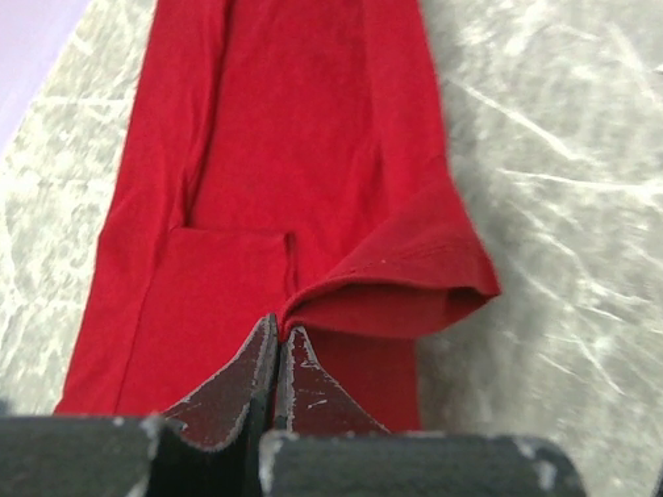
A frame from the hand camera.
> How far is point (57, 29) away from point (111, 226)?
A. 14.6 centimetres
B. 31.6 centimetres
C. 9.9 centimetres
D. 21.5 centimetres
B
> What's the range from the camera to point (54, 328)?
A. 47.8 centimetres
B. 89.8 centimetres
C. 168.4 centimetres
A
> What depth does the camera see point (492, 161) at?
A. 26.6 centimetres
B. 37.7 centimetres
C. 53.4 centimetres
B
